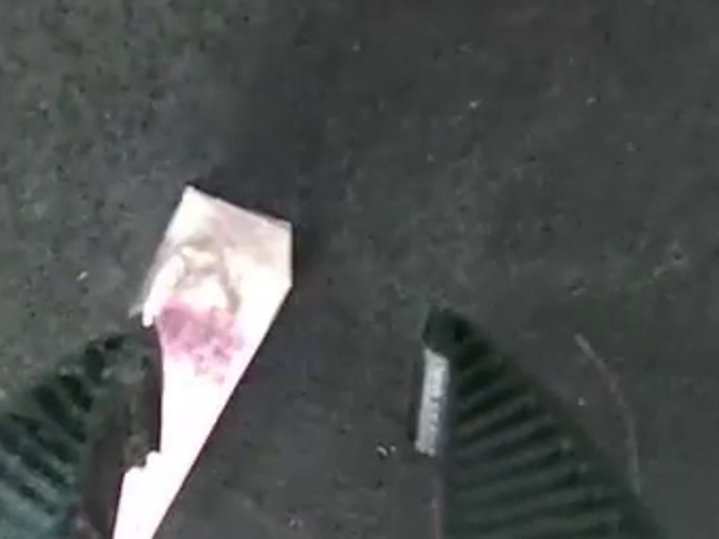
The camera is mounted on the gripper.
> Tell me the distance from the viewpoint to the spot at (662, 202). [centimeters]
About 13.8cm
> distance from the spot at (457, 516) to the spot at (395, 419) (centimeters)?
About 5.8cm
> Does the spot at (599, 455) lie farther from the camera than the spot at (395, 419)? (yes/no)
No
